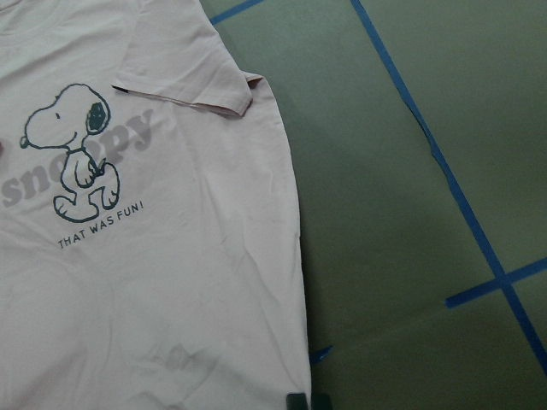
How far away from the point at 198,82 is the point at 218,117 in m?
0.053

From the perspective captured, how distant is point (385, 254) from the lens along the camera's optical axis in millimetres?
398

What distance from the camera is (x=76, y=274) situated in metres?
0.433

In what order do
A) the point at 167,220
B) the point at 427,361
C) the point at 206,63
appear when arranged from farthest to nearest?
the point at 206,63 → the point at 167,220 → the point at 427,361

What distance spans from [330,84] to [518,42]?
202 mm

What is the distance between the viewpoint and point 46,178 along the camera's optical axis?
18.31 inches

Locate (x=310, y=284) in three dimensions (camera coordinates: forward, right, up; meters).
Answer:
(0.403, 0.037, -0.083)

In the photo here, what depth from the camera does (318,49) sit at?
452 mm

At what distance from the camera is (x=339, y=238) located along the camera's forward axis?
40.8 centimetres

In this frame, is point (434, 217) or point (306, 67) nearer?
point (434, 217)

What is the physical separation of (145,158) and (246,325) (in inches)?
8.52

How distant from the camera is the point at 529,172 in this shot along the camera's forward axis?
39.1 cm

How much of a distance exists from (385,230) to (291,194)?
0.103 m

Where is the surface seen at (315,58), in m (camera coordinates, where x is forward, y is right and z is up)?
(0.450, 0.047, 0.166)

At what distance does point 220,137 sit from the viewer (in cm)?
44.0

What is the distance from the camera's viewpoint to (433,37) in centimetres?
43.3

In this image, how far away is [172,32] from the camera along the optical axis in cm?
48.3

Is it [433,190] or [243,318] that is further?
[433,190]

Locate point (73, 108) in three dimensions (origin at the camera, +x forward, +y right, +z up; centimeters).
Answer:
(48.2, -24.6, 11.6)

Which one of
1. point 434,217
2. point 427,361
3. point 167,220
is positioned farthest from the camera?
point 167,220

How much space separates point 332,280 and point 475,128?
0.216m

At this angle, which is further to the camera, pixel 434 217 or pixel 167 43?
pixel 167 43

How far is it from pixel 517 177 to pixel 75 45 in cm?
53.6
